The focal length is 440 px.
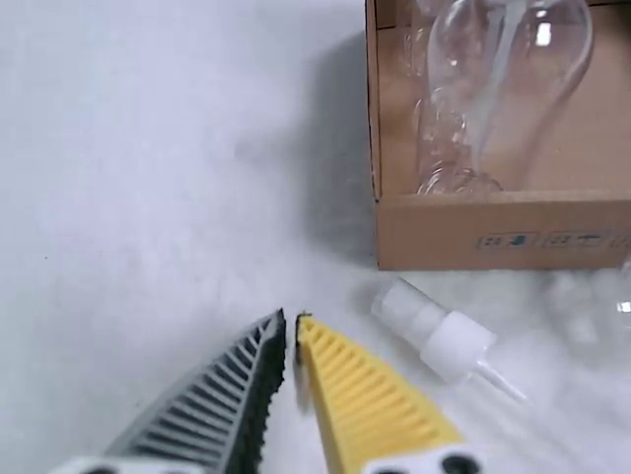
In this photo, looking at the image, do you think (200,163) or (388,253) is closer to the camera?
(388,253)

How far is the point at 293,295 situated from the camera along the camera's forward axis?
0.18 metres

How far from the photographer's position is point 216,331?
0.581ft

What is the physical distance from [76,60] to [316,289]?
0.671ft

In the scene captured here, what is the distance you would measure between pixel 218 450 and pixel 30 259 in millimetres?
170

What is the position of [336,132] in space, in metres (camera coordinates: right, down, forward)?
(0.010, -0.050, 0.208)

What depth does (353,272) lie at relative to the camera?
0.585ft

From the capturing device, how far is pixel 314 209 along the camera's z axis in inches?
7.61

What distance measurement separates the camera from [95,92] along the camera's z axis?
24.6 centimetres

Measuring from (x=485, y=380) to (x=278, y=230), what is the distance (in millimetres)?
99

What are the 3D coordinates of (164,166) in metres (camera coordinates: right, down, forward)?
(-0.074, -0.035, 0.216)

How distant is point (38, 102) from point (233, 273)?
164 millimetres

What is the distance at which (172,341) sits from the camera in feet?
0.58

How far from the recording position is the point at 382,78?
0.22 meters

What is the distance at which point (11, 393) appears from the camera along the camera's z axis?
180 mm

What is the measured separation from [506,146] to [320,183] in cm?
8.1

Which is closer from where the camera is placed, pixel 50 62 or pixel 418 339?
pixel 418 339

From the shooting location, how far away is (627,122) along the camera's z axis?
0.19 meters

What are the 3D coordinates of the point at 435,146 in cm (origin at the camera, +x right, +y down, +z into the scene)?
(5.2, -4.0, 19.3)

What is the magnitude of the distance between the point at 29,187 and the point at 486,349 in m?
0.22

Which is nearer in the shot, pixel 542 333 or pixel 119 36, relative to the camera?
pixel 542 333
